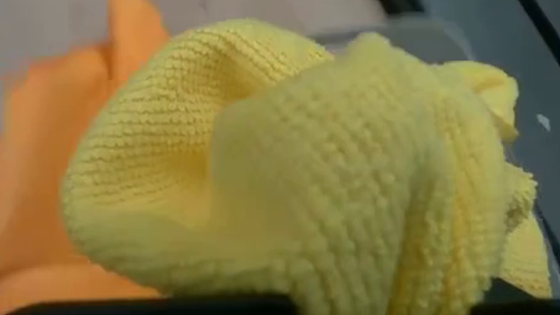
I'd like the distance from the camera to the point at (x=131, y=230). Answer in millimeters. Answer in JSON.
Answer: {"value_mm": 75}
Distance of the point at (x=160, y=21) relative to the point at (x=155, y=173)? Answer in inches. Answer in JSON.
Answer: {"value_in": 7.7}
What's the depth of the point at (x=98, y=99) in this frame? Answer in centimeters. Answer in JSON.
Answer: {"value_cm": 21.9}
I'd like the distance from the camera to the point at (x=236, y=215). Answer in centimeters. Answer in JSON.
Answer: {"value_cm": 6.9}
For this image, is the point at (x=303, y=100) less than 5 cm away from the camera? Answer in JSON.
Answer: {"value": false}
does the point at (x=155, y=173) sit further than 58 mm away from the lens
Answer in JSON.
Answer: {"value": true}
